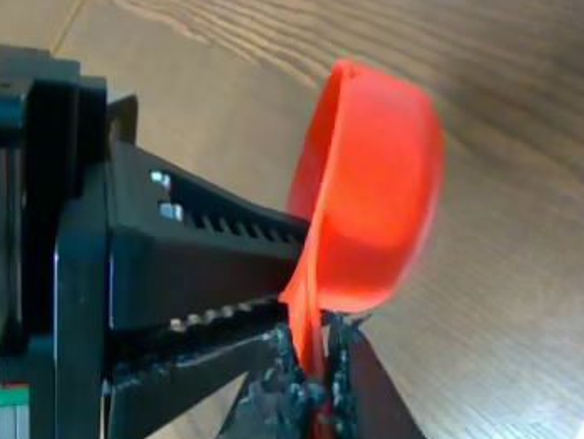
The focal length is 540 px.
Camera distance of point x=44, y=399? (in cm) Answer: 10.9 cm
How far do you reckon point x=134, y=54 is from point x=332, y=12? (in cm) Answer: 25.9 cm
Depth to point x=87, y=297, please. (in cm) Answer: 10.2 cm
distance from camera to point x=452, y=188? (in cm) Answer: 32.4 cm
